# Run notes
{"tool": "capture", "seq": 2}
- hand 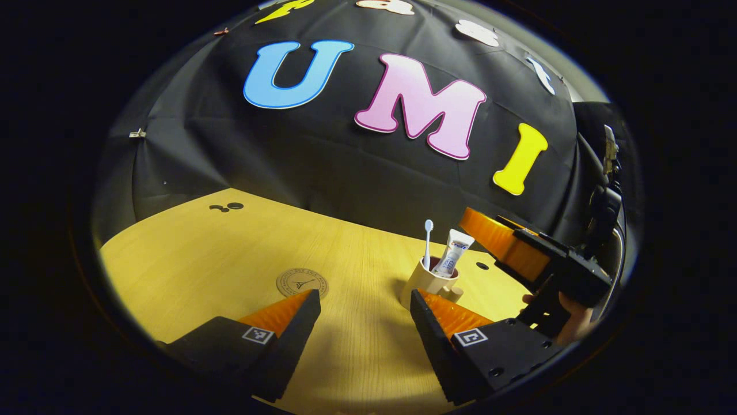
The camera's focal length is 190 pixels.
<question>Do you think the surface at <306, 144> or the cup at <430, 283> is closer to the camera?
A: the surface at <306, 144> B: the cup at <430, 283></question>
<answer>B: the cup at <430, 283></answer>
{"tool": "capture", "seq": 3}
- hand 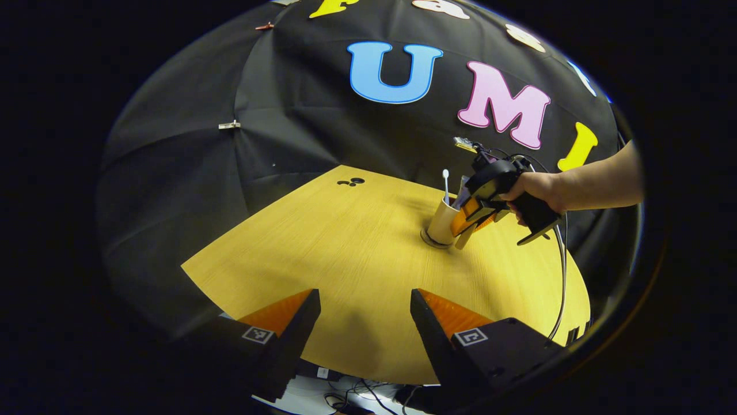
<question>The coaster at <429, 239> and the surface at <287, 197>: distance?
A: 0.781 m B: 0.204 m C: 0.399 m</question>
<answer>C: 0.399 m</answer>
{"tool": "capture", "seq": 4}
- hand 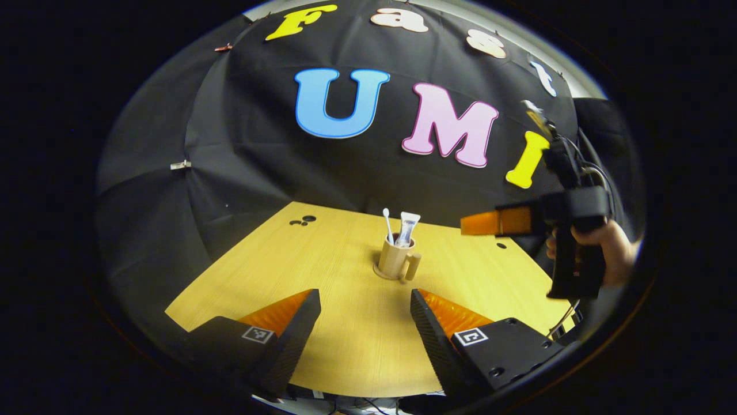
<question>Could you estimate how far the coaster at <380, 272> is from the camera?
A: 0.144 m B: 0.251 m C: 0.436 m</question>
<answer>C: 0.436 m</answer>
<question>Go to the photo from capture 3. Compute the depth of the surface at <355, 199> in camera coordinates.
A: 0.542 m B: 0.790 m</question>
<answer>A: 0.542 m</answer>
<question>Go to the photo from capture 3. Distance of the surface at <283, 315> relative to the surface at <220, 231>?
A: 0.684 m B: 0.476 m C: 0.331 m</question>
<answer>A: 0.684 m</answer>
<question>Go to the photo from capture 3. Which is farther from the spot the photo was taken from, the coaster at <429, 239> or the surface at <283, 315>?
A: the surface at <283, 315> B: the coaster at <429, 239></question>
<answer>B: the coaster at <429, 239></answer>
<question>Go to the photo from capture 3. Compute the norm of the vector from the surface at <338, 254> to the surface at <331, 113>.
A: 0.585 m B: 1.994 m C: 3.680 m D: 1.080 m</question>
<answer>A: 0.585 m</answer>
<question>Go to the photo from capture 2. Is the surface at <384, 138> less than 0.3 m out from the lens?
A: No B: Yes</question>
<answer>A: No</answer>
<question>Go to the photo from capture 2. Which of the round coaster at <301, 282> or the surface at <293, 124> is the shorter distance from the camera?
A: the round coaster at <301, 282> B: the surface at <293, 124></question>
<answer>A: the round coaster at <301, 282></answer>
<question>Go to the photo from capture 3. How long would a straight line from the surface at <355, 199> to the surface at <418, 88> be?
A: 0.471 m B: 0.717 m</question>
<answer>A: 0.471 m</answer>
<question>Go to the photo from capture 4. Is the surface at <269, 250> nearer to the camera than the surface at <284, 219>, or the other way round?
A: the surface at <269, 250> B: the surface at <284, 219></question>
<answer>A: the surface at <269, 250></answer>
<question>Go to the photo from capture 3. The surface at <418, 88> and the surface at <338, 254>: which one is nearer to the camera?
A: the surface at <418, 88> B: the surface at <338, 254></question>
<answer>B: the surface at <338, 254></answer>
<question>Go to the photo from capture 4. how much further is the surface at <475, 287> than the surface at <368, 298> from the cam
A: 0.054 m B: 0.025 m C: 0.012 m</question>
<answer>A: 0.054 m</answer>
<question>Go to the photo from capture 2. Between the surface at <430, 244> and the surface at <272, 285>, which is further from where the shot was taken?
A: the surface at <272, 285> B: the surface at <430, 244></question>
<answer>B: the surface at <430, 244></answer>
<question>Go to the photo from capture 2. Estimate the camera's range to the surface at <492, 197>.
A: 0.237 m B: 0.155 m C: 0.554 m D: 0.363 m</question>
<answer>C: 0.554 m</answer>
